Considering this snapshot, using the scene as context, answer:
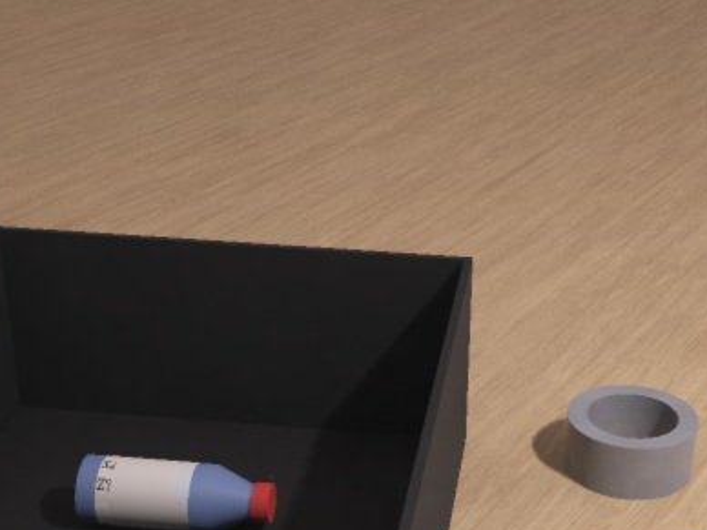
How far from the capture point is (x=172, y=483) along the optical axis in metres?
1.07

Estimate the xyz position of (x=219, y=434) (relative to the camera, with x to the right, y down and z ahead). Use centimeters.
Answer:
(-11.5, 14.5, 122.8)

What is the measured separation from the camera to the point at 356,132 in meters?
2.01

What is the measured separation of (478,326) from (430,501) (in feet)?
1.74

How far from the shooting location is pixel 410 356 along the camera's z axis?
3.916ft

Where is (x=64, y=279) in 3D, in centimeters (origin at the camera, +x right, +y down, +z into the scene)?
(-24.1, 1.3, 121.8)

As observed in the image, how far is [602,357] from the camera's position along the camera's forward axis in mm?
1367

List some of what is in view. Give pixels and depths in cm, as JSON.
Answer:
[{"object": "bottle", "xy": [168, 494], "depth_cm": 106.4}]

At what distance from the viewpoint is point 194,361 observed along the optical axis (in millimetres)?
1229

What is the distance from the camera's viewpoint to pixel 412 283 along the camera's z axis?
116.7cm

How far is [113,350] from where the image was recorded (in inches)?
48.72

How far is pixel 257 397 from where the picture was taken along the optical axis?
1233 mm
